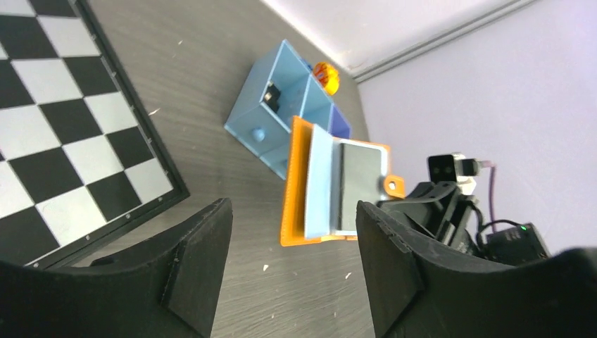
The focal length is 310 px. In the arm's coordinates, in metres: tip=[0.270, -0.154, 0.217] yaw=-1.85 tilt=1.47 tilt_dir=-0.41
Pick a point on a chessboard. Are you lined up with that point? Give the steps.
Chessboard: at (90, 177)
Where the gripper would land, going straight down: (113, 262)
Offset right in the image ~ -0.038 m
Offset up in the image ~ 0.061 m
Image right, in the arm's axes = (cos(yaw), sin(yaw)) = (cos(-1.85), sin(-1.85)) = (-0.276, -0.961)
Image up, in the arm's axes = (-sin(yaw), cos(yaw)) = (0.961, -0.276)
Move = offset right * image right + offset up * image up = -0.038 * (-0.276, -0.961) + 0.061 * (0.961, -0.276) = (0.069, 0.020) m
Goal = tip + move = (0.270, -0.154) + (0.069, 0.020) = (0.339, -0.134) m
Distance to move = sqrt(0.069**2 + 0.020**2) = 0.072 m
Lined up (within 0.02 m)? 0.072 >= 0.02, so no
